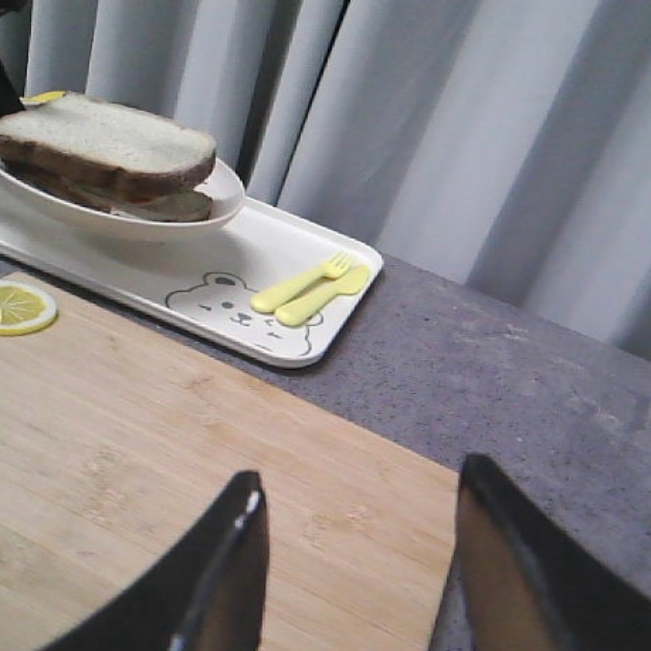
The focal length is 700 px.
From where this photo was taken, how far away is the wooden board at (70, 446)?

0.344 m

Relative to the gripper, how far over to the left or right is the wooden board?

0.144 m to the left

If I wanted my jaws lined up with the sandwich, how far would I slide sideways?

0.176 m to the left

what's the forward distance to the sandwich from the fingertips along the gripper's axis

0.396 m

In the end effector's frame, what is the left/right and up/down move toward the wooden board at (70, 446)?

0.144 m to the left; 0.105 m down

